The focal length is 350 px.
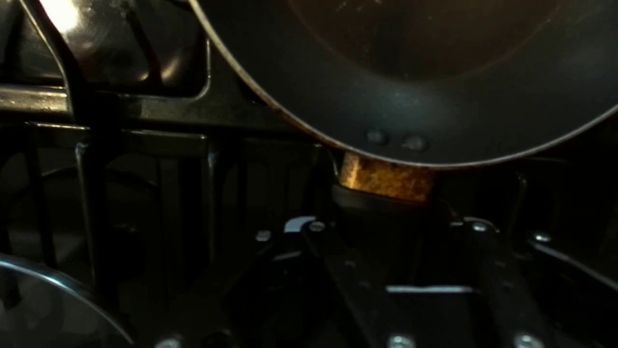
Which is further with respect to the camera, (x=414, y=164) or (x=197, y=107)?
(x=197, y=107)

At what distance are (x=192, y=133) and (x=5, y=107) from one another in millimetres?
98

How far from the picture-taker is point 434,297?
9.5 cm

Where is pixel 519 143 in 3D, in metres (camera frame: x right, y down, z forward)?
(0.084, -0.013, 0.143)

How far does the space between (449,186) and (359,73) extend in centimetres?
8.7

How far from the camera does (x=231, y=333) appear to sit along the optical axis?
3.21 inches

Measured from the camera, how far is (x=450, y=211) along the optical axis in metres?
0.14

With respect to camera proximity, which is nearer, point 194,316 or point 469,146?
point 194,316

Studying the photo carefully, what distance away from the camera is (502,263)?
9.9 centimetres

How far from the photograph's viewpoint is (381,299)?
3.30 inches

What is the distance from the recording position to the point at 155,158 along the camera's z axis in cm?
21.3

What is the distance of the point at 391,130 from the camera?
154mm

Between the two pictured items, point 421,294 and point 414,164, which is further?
point 414,164

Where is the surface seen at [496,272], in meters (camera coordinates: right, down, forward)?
(0.049, 0.026, 0.095)

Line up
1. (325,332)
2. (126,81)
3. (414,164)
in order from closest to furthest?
(325,332) → (414,164) → (126,81)

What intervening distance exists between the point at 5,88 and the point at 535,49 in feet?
0.87

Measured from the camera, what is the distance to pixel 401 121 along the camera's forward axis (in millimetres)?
159

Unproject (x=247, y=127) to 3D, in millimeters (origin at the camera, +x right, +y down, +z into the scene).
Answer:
(-36, -27, 199)

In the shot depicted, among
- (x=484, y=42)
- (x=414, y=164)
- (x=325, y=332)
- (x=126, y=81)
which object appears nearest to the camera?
(x=325, y=332)

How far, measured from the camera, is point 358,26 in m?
0.17

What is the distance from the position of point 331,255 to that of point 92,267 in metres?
0.16

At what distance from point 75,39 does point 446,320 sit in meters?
0.22

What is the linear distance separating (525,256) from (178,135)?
17.5 centimetres
